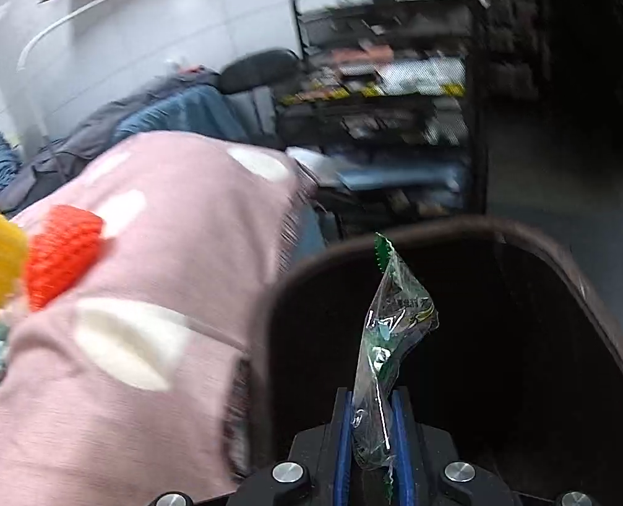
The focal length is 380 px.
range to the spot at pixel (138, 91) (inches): 43
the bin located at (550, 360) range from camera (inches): 9
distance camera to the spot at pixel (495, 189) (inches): 61
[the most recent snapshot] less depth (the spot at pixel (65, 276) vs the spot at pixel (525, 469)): spot at pixel (65, 276)
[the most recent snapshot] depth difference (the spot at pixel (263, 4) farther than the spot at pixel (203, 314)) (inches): 36
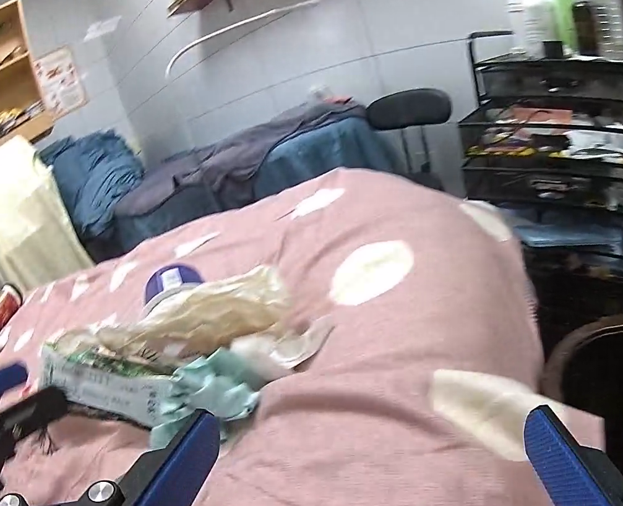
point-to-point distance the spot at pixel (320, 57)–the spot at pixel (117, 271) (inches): 48
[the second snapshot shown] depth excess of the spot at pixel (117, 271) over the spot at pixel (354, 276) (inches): 14
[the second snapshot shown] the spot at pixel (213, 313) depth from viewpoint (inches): 10
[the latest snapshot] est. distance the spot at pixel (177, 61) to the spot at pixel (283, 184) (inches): 63
